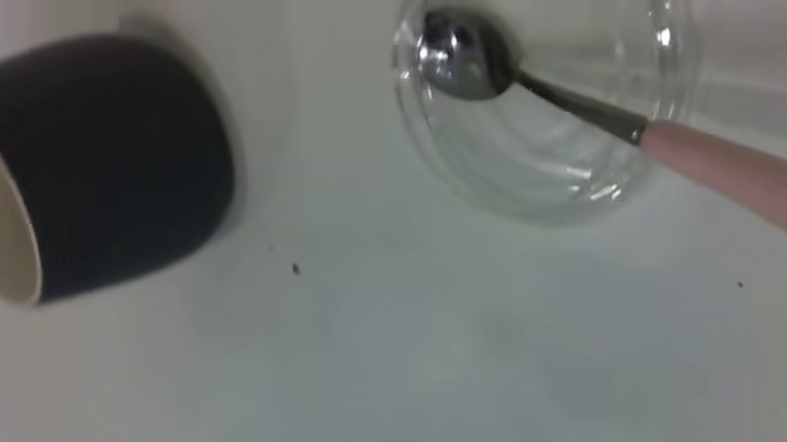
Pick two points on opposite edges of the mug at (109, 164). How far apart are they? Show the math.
Actual size ≈ 10.2 cm
Opposite edges: (109, 37), (109, 284)
Size in the image = 284 - 37 = 247 px
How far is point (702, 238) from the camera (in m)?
0.243
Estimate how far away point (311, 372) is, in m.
0.387
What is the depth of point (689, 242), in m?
0.246
